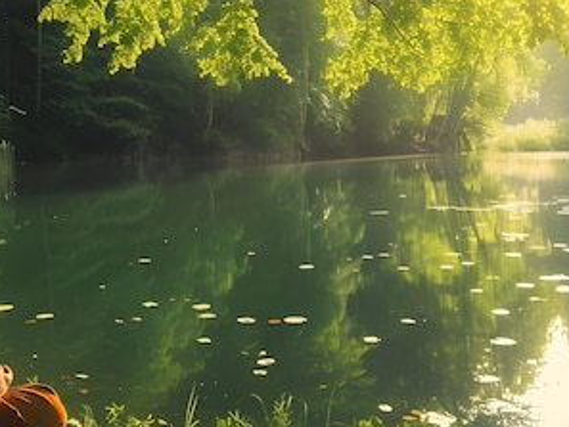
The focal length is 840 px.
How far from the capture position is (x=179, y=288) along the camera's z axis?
34.9ft

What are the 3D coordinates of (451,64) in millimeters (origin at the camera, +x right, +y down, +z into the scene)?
(1421, -1279, 7412)

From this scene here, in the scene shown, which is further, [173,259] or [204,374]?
[173,259]

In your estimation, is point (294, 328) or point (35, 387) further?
point (294, 328)

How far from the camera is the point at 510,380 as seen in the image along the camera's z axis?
7106mm

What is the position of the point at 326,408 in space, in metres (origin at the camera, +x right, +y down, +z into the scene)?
(0.32, 1.48, 6.36)

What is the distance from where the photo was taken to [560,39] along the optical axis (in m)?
6.11

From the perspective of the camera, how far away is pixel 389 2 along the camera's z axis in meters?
7.03

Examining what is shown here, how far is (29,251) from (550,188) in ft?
53.6

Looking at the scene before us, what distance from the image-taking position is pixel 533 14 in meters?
6.15

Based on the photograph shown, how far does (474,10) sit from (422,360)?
3.01 meters

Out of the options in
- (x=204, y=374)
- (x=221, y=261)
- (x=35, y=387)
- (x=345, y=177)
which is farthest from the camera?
(x=345, y=177)

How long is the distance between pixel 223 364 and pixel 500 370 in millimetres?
2390

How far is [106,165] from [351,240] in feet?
71.4

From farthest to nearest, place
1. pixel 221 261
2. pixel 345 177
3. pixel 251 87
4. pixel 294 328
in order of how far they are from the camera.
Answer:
pixel 251 87
pixel 345 177
pixel 221 261
pixel 294 328

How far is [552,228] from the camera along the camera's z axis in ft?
51.4

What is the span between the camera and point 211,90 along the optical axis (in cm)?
3657

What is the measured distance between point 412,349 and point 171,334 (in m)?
2.37

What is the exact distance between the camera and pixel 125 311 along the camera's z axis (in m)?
9.33

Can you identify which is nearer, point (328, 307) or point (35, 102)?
point (328, 307)

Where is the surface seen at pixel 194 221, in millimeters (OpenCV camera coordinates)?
(-1814, 156, 16855)

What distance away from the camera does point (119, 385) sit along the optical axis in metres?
6.70

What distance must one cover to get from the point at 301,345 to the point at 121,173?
947 inches
